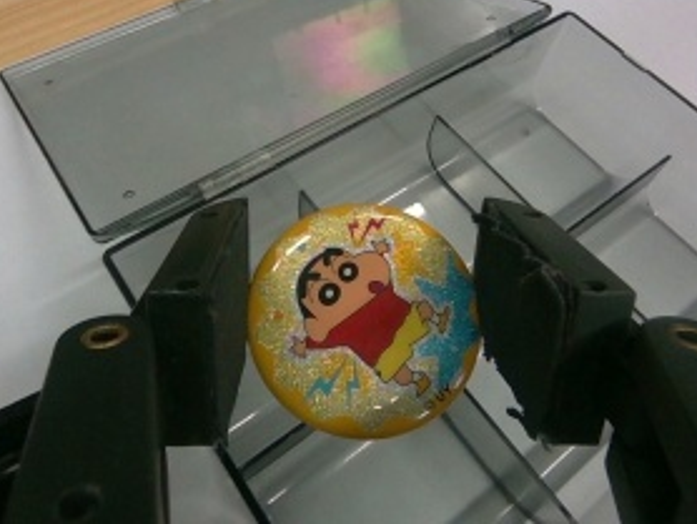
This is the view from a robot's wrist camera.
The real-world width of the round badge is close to 4 centimeters.
